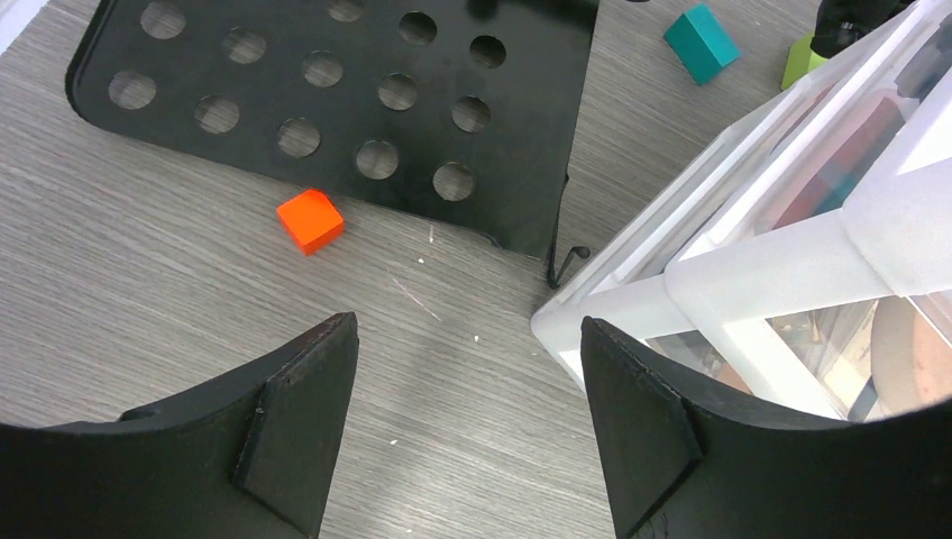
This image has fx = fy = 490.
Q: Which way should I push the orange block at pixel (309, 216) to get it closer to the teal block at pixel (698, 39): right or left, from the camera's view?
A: right
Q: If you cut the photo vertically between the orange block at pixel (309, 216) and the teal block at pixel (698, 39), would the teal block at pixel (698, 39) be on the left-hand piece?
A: no
